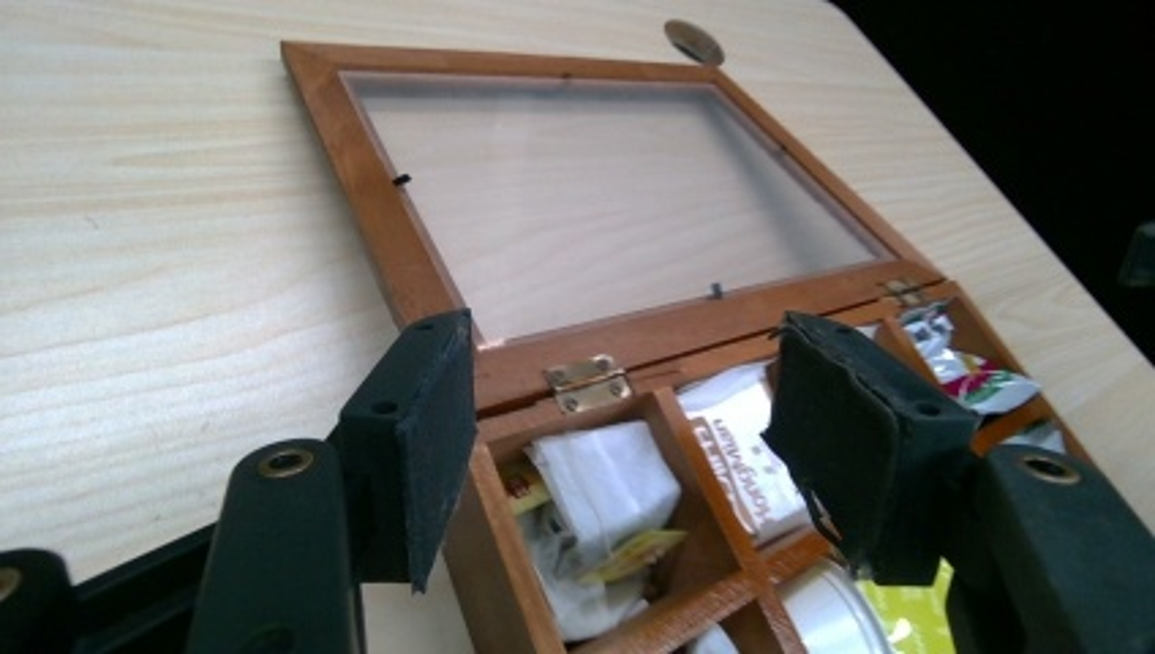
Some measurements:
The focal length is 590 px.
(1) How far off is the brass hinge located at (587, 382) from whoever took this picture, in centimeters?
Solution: 17.4
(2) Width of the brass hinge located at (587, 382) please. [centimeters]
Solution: 1.5
